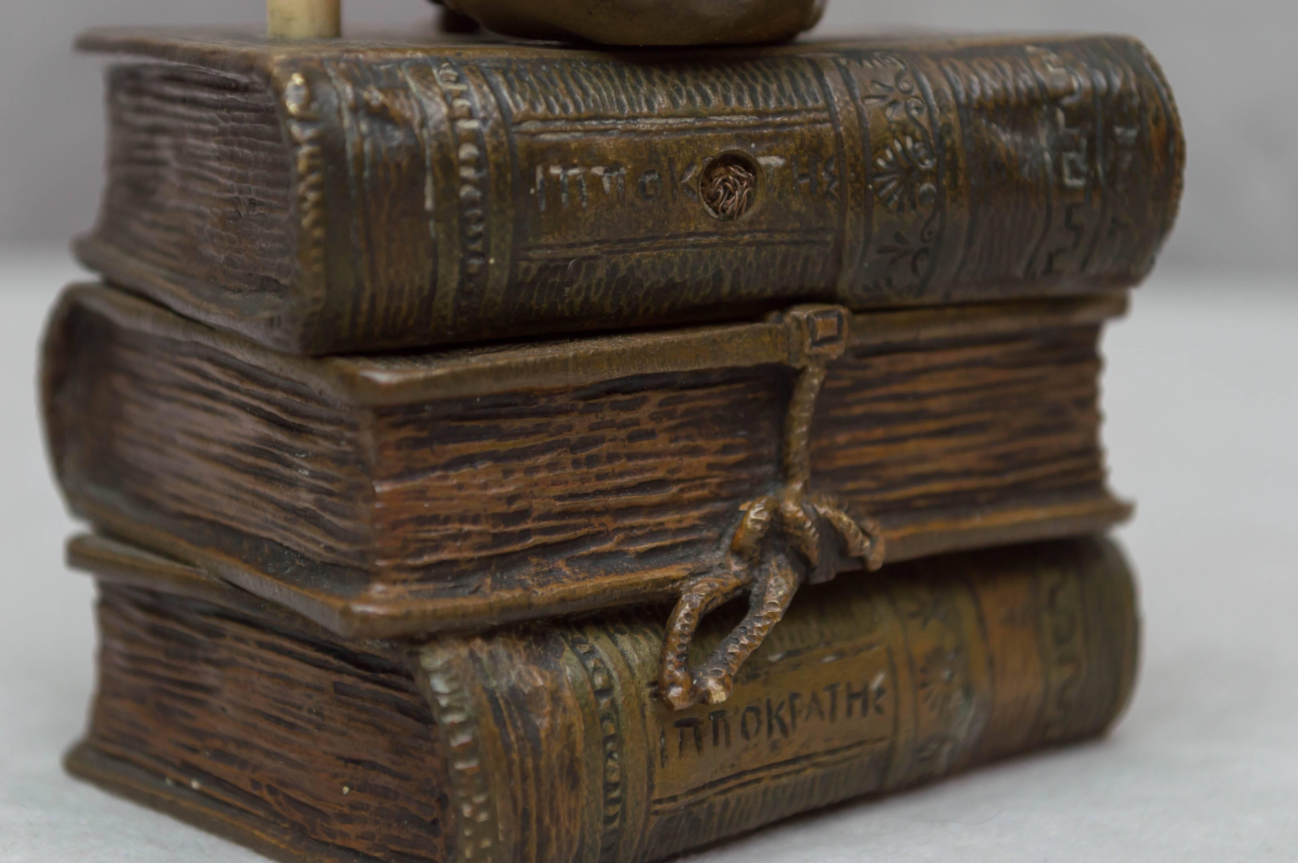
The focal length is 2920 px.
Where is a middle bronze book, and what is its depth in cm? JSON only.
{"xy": [573, 449], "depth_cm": 18.1}
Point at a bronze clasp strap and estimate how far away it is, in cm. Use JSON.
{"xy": [767, 531], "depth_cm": 18.8}
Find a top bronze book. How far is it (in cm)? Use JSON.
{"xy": [622, 178], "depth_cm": 17.8}
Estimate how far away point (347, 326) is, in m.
0.172
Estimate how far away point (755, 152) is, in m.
0.183
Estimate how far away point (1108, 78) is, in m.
0.196
